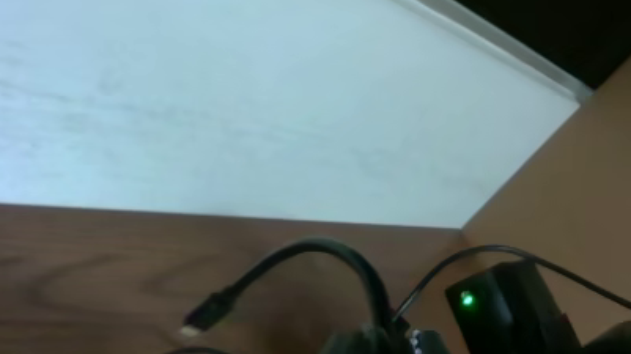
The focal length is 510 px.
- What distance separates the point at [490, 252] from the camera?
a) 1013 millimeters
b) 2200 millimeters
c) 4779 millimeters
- a
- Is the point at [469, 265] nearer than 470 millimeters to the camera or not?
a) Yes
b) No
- b
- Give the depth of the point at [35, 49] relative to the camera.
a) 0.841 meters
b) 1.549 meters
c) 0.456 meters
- c
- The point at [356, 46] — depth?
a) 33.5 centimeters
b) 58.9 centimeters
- b
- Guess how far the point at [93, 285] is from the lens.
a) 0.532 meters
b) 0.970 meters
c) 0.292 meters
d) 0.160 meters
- a
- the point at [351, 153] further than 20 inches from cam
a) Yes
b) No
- a
